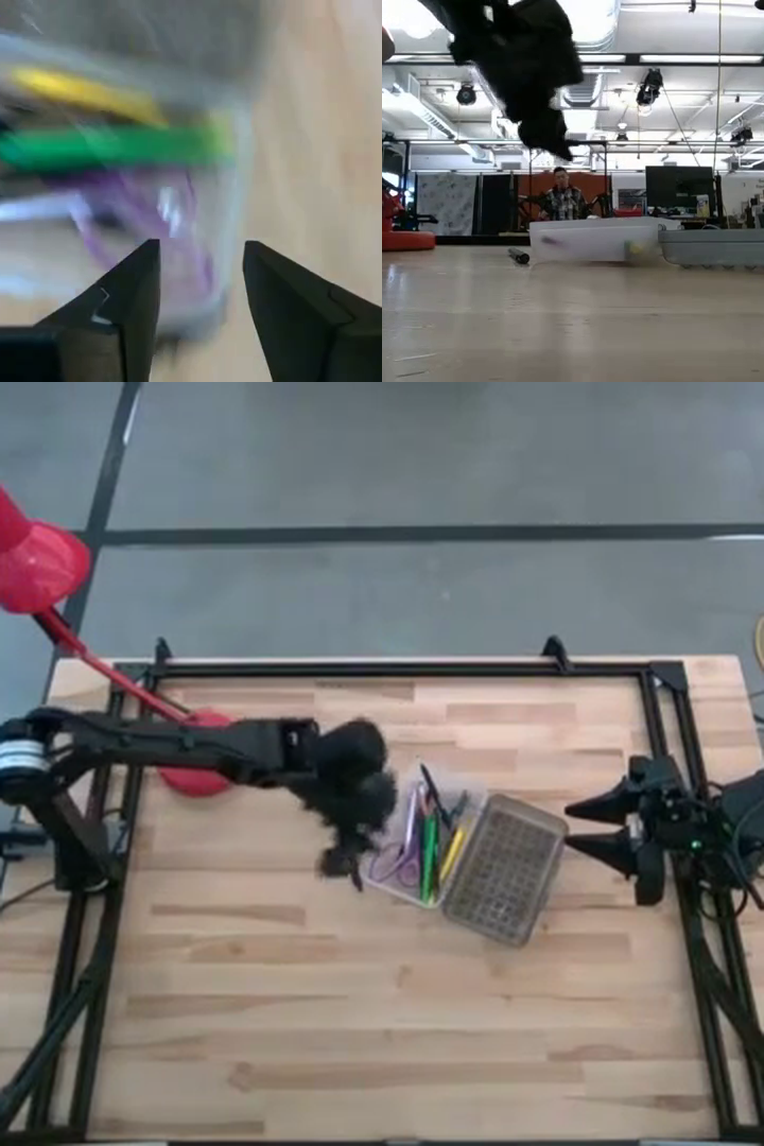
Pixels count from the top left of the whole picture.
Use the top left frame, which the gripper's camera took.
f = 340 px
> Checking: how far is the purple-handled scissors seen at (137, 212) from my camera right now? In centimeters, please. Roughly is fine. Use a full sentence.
The camera is separated from the purple-handled scissors seen at (137, 212) by 22 cm.
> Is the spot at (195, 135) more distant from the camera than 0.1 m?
yes
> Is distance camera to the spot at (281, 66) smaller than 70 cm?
yes
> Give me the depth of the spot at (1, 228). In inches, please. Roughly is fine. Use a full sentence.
From where the picture was taken, the spot at (1, 228) is about 8 in away.
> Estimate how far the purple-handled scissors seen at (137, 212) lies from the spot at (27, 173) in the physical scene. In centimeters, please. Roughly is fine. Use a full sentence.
The estimated distance from the purple-handled scissors seen at (137, 212) to the spot at (27, 173) is 7 cm.
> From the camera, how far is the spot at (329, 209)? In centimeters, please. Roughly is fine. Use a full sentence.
In camera coordinates, the spot at (329, 209) has a depth of 25 cm.
